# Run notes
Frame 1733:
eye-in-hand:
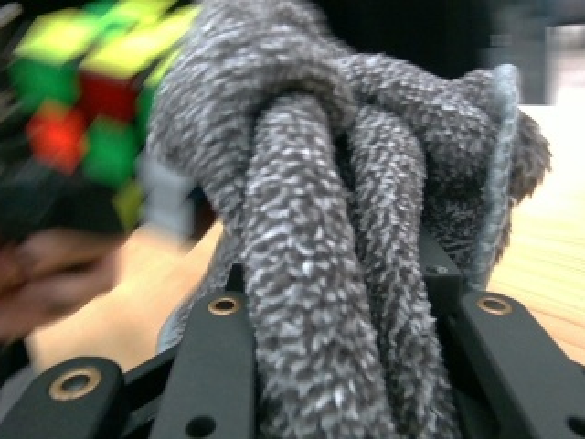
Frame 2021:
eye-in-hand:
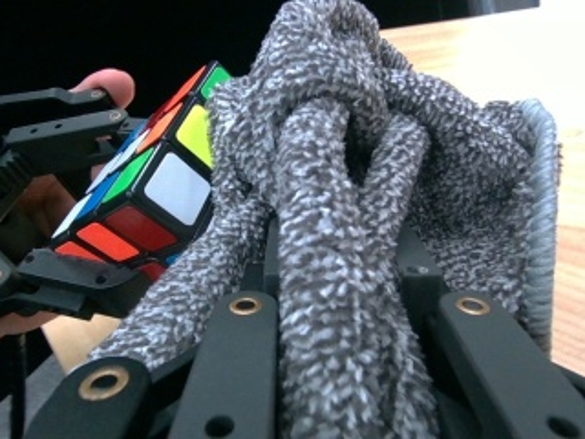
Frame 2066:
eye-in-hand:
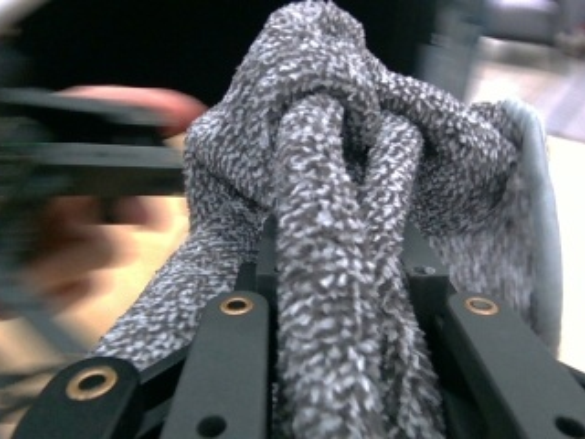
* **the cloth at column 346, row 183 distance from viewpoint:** 0.08 m
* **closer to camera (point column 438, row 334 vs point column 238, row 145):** Point column 438, row 334
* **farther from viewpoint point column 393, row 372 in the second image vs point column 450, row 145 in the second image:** Point column 450, row 145 in the second image
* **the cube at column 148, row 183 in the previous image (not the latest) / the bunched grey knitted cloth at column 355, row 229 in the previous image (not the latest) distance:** 0.07 m
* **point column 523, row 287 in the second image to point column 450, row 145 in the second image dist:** 0.04 m
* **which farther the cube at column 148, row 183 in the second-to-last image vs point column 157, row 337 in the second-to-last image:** The cube at column 148, row 183 in the second-to-last image
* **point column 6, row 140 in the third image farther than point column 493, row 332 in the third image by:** 0.06 m
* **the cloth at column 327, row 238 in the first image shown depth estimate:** 0.07 m
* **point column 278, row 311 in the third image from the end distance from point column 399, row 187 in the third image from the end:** 0.04 m
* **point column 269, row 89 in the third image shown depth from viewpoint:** 0.09 m
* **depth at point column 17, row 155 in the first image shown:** 0.18 m
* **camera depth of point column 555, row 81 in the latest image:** 2.51 m
